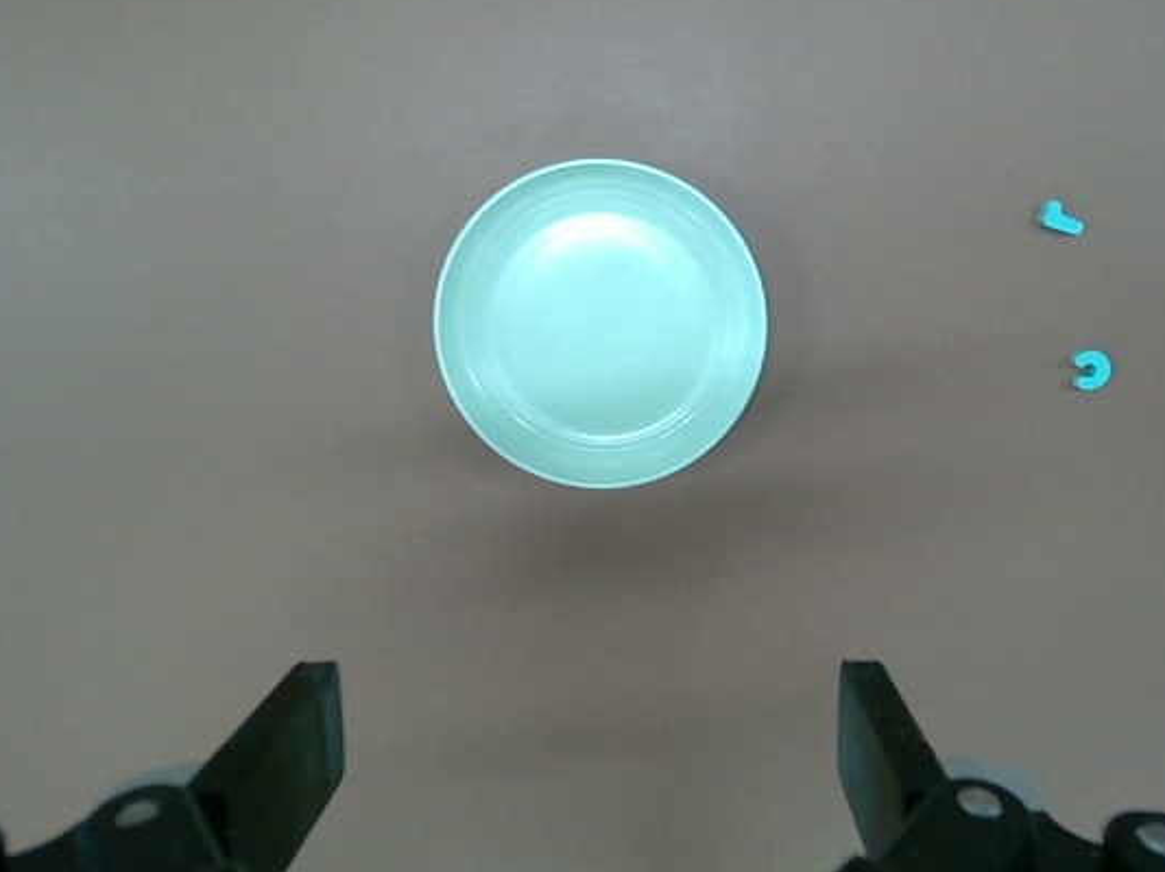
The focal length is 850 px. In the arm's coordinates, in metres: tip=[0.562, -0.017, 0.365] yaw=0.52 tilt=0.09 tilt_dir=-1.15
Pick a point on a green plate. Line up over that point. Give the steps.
Green plate: at (598, 295)
Spot straight below the gripper: (634, 356)
Offset right in the image ≈ -0.021 m
Offset up in the image ≈ 0.038 m
Image right, in the arm's axes = (cos(yaw), sin(yaw)) = (cos(0.52), sin(0.52)) = (0.868, 0.497)
Image up, in the arm's axes = (-sin(yaw), cos(yaw)) = (-0.497, 0.868)
Move = offset right × image right + offset up × image up = -0.021 × (0.868, 0.497) + 0.038 × (-0.497, 0.868) = (-0.037, 0.023) m
Target = tip + move = (0.562, -0.017) + (-0.037, 0.023) = (0.525, 0.006) m
Distance to move = √((-0.037)² + 0.023²) = 0.044 m
Lined up to begin with (within 0.02 m)? 0.044 ≥ 0.02, so no
